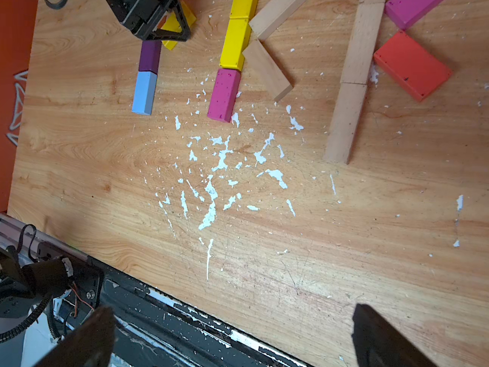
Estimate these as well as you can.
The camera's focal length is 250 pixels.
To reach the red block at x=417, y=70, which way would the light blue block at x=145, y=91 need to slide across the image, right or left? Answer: Right.
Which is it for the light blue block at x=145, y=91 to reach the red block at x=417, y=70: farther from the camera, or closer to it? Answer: Closer.
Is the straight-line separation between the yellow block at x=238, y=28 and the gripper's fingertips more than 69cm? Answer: No.
